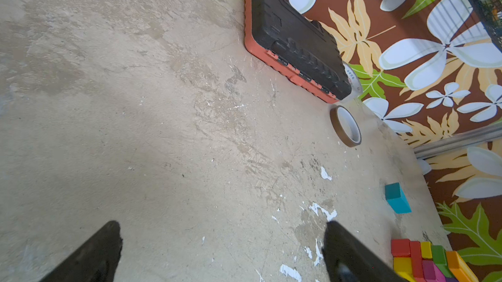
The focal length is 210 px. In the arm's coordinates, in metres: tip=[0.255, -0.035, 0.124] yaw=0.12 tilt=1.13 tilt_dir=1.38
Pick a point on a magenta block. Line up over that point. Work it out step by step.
Magenta block: pixel (433, 275)
Spot straight below the gripper: (141, 248)
Offset right in the image ≈ 0.441 m
Offset up in the image ≈ -0.029 m
Image right, in the arm's axes = (cos(yaw), sin(yaw)) = (cos(0.12), sin(0.12)) = (0.993, 0.120)
Image up, in the arm's axes = (-sin(yaw), cos(yaw)) = (-0.120, 0.993)
Move = offset right · image right + offset up · image up = 0.441 · (0.993, 0.120) + (-0.029) · (-0.120, 0.993) = (0.441, 0.024) m
New position = tip + move = (0.255, -0.035) + (0.441, 0.024) = (0.696, -0.011) m
Distance to move = √(0.441² + 0.024²) = 0.442 m
Lined up before the move (within 0.02 m)? 0.442 ≥ 0.02, so no
